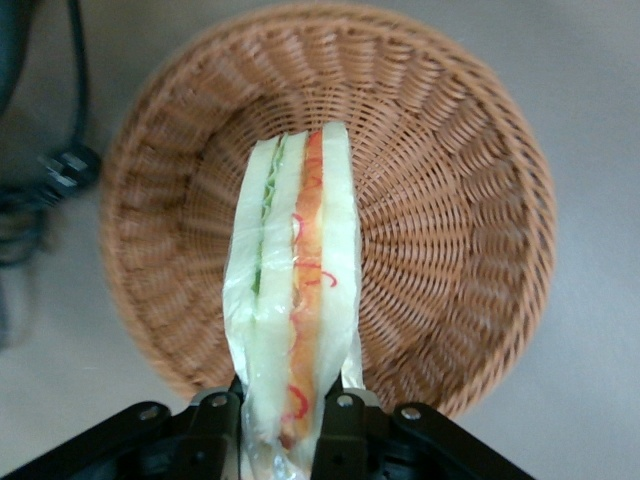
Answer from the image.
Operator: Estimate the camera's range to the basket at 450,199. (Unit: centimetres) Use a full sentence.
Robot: The camera sees the basket at 450,199 at a depth of 26.7 cm.
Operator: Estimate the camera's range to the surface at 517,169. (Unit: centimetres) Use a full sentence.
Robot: The camera sees the surface at 517,169 at a depth of 22.1 cm.
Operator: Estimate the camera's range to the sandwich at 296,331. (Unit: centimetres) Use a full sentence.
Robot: The camera sees the sandwich at 296,331 at a depth of 12.4 cm.
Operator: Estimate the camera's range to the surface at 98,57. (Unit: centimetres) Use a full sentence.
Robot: The camera sees the surface at 98,57 at a depth of 29.6 cm.
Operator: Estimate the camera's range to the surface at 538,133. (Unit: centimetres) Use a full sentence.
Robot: The camera sees the surface at 538,133 at a depth of 26.5 cm.
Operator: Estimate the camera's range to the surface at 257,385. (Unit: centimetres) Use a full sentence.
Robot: The camera sees the surface at 257,385 at a depth of 12.3 cm.
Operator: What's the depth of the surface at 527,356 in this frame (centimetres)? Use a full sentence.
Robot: The camera is separated from the surface at 527,356 by 29.9 cm.
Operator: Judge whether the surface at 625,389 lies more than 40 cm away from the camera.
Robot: no
